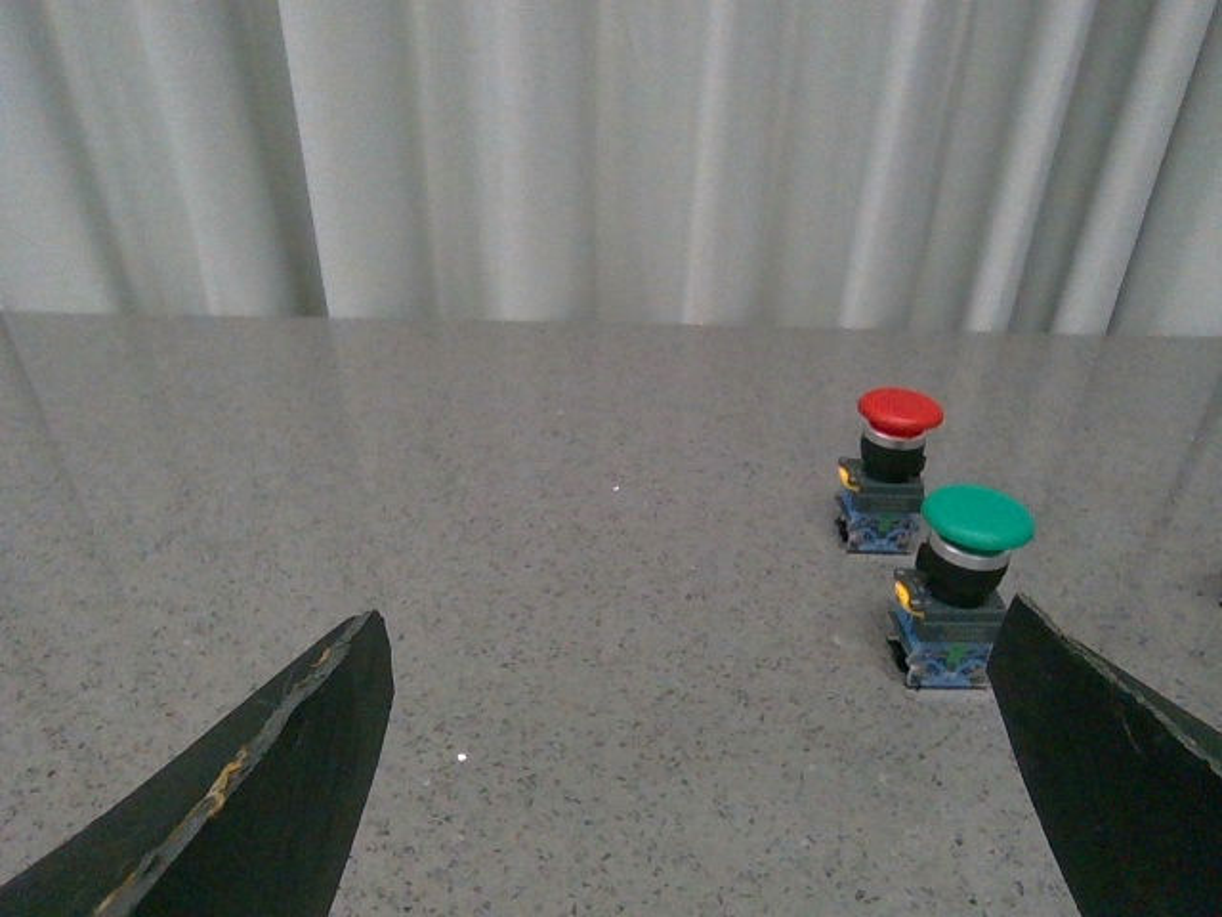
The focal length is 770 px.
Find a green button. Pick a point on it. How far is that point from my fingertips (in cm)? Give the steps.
Where the fingertips would meet: at (687, 608), depth ≈ 10.2 cm
Green button: at (974, 516), depth ≈ 26.6 cm
Ahead = object depth - fingertip depth = 26.6 - 10.2 = 16.4 cm
Right of the fingertips ≈ 11.8 cm
Down from the fingertips ≈ -0.2 cm
Straight-line distance = √(ahead² + right² + down²) = √(16.4² + 11.8² + (-0.2)²) = 20.2 cm
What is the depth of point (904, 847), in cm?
23.9
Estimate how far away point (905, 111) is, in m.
0.584
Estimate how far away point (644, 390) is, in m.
0.543
